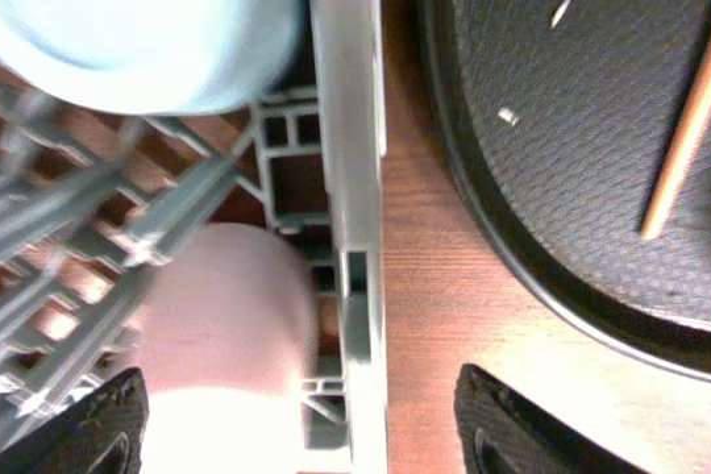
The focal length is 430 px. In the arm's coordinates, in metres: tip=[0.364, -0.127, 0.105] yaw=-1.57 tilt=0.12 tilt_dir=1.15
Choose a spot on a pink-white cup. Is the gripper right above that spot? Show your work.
Pink-white cup: at (227, 316)
Going straight down, the gripper lands at: (330, 223)
Error right in the image ≈ -0.028 m
Error up in the image ≈ -0.007 m
Image right, in the arm's axes = (cos(yaw), sin(yaw)) = (cos(-1.57), sin(-1.57)) = (0.001, -1.000)
Image up, in the arm's axes = (-sin(yaw), cos(yaw)) = (1.000, 0.001)
Move = error right * image right + error up * image up = -0.028 * (0.001, -1.000) + (-0.007) * (1.000, 0.001) = (-0.007, 0.028) m
Goal = tip + move = (0.364, -0.127) + (-0.007, 0.028) = (0.357, -0.099) m
Length of the move = sqrt((-0.007)^2 + 0.028^2) = 0.029 m
Lined up (within 0.02 m)? 0.029 >= 0.02, so no
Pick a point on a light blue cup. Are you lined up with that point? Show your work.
Light blue cup: at (134, 54)
Going straight down, the gripper lands at: (330, 223)
Error right in the image ≈ -0.032 m
Error up in the image ≈ 0.068 m
Image right, in the arm's axes = (cos(yaw), sin(yaw)) = (cos(-1.57), sin(-1.57)) = (0.001, -1.000)
Image up, in the arm's axes = (-sin(yaw), cos(yaw)) = (1.000, 0.001)
Move = error right * image right + error up * image up = -0.032 * (0.001, -1.000) + 0.068 * (1.000, 0.001) = (0.068, 0.032) m
Goal = tip + move = (0.364, -0.127) + (0.068, 0.032) = (0.432, -0.095) m
Length of the move = sqrt(0.068^2 + 0.032^2) = 0.075 m
Lined up (within 0.02 m)? 0.075 >= 0.02, so no
